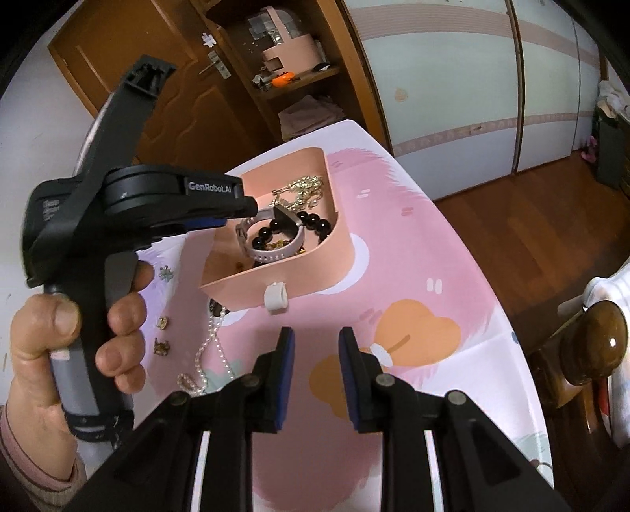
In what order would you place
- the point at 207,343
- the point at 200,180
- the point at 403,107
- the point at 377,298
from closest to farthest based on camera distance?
the point at 200,180
the point at 377,298
the point at 207,343
the point at 403,107

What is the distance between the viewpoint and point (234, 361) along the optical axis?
197 millimetres

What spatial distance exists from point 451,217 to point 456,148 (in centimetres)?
32.3

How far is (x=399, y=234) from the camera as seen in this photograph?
207mm

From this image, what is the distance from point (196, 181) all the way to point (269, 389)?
94mm

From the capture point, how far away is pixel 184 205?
3.64 inches

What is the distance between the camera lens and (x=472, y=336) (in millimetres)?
138

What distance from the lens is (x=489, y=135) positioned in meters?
0.74

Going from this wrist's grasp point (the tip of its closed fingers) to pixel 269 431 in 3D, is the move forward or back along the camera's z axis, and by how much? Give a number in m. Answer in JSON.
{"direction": "back", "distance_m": 0.068}

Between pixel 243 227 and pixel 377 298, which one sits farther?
pixel 243 227

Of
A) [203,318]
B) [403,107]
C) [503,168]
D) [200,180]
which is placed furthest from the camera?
[503,168]

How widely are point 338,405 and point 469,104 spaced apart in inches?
41.99

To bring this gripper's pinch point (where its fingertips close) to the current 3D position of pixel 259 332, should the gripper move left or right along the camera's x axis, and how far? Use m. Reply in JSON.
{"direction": "left", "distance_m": 0.051}

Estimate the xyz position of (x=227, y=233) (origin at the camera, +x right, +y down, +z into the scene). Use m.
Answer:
(-0.097, -0.042, 0.252)

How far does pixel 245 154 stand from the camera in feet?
4.28

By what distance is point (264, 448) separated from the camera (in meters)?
0.14

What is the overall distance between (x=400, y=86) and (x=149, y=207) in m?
0.85

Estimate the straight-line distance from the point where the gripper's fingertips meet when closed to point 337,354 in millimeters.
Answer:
49

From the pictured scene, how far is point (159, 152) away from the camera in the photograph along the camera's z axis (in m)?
1.11

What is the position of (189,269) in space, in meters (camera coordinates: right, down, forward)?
(-0.172, -0.003, 0.300)

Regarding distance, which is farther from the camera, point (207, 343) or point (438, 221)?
point (207, 343)

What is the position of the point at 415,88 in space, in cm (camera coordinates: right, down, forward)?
(33.7, -61.8, 59.1)

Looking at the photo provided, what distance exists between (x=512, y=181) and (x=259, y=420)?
1.50m

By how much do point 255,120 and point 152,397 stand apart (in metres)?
1.38

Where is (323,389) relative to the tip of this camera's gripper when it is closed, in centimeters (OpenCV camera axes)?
(0.5, 4.8, 2.9)

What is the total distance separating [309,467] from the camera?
0.418ft

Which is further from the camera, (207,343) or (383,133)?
(383,133)
